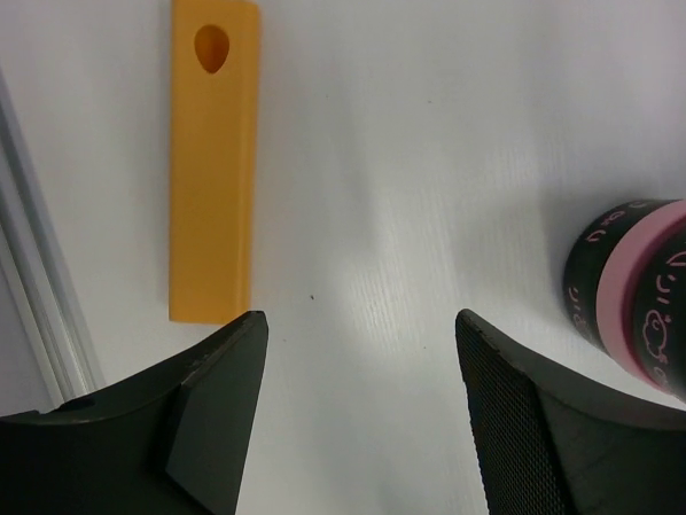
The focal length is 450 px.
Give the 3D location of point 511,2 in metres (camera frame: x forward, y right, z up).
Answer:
(0.291, 0.111, 0.168)

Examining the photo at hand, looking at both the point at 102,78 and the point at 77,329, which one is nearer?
the point at 102,78

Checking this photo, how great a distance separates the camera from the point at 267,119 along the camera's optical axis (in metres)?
0.298

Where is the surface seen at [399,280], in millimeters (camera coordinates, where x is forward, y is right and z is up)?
(321, 41, -17)

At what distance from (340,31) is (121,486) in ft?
0.951

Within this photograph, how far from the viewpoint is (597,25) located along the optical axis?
296mm

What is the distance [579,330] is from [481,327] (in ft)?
0.780

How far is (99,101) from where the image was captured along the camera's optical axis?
0.961 ft

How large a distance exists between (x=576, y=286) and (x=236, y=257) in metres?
0.229

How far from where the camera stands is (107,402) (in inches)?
2.97

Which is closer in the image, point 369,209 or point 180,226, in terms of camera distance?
point 180,226

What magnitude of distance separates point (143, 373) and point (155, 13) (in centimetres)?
27.3

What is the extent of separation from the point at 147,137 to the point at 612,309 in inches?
12.27

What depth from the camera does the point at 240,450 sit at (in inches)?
4.87

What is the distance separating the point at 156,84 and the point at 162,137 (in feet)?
0.109

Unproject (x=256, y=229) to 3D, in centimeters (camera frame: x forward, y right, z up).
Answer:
(31.1, -6.0, 1.9)

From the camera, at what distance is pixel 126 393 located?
0.265 feet

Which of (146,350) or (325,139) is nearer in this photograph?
(325,139)

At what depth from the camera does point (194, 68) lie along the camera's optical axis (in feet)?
0.872

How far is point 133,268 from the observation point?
31.2cm

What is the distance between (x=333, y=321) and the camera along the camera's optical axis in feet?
1.063
